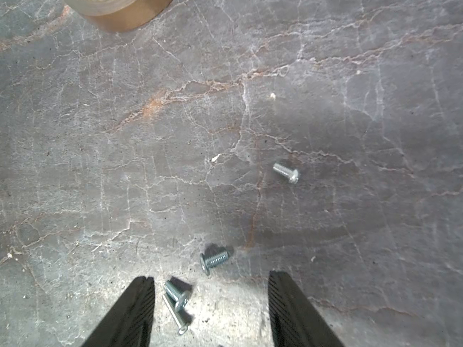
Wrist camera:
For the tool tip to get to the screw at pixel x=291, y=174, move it 1.7 in to the right, 0.9 in up and 1.9 in forward.
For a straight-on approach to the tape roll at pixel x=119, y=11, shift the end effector 2.4 in to the left and 3.8 in up.
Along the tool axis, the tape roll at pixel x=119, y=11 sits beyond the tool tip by 4.6 in.
